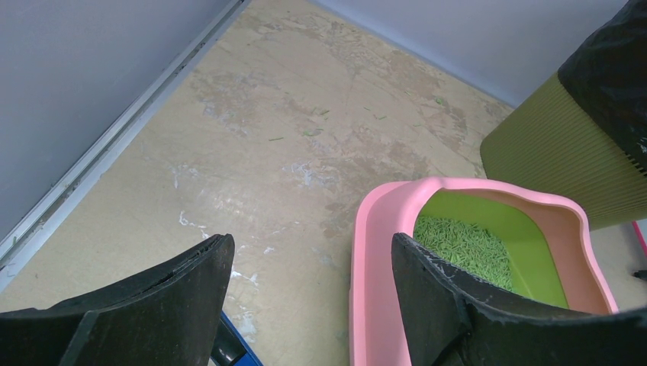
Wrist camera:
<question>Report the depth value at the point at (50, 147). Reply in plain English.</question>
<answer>By my estimate, the point at (50, 147) is 36.8 centimeters from the camera.</answer>
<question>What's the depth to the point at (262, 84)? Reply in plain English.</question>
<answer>The point at (262, 84) has a depth from the camera of 50.3 centimeters.</answer>
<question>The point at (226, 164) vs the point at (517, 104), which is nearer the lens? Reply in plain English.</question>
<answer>Of the point at (226, 164) and the point at (517, 104), the camera is closer to the point at (226, 164).</answer>
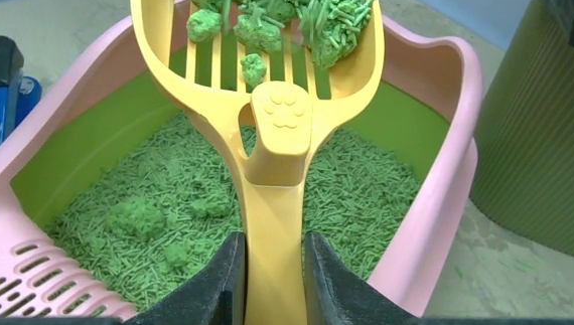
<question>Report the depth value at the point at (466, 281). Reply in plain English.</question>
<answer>By my estimate, the point at (466, 281) is 36.1 centimeters from the camera.</answer>
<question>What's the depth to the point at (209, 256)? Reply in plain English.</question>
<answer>The point at (209, 256) has a depth from the camera of 32.2 centimeters.</answer>
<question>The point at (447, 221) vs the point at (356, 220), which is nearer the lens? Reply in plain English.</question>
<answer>Of the point at (447, 221) and the point at (356, 220), the camera is closer to the point at (447, 221).</answer>
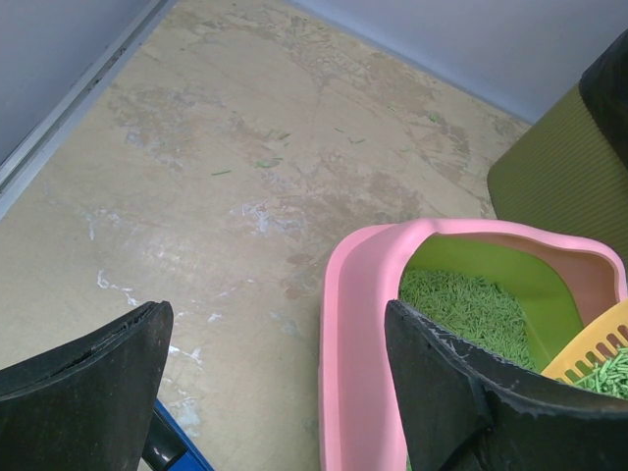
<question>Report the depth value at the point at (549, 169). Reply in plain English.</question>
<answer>By my estimate, the point at (549, 169) is 47.9 centimeters from the camera.</answer>
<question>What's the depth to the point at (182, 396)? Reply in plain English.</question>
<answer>The point at (182, 396) has a depth from the camera of 35.8 centimeters.</answer>
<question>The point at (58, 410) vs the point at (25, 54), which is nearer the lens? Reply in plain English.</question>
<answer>Of the point at (58, 410) and the point at (25, 54), the camera is closer to the point at (58, 410).</answer>
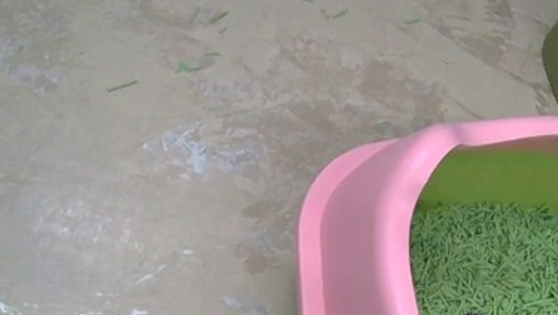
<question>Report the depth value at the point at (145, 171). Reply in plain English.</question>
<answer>By my estimate, the point at (145, 171) is 42.7 centimeters from the camera.</answer>
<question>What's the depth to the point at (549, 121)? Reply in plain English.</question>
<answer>The point at (549, 121) has a depth from the camera of 33.2 centimeters.</answer>
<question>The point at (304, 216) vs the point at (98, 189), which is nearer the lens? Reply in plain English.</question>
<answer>Of the point at (304, 216) and the point at (98, 189), the camera is closer to the point at (304, 216).</answer>
